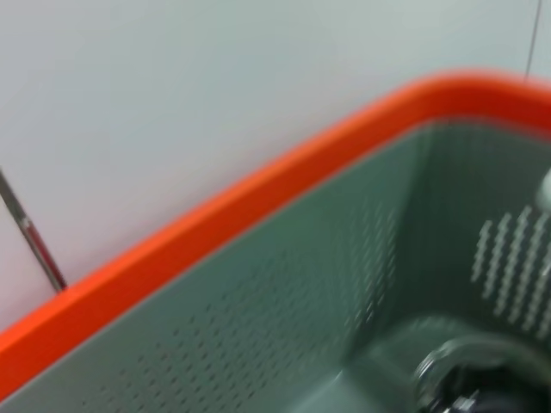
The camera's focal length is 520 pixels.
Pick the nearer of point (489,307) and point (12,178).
point (12,178)

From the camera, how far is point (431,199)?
about 336 millimetres

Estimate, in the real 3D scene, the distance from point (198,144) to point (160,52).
about 50 millimetres

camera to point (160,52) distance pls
about 225 millimetres

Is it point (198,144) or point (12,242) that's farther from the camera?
point (198,144)

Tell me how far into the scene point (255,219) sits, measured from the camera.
about 264 millimetres

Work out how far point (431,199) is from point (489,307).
about 96 millimetres

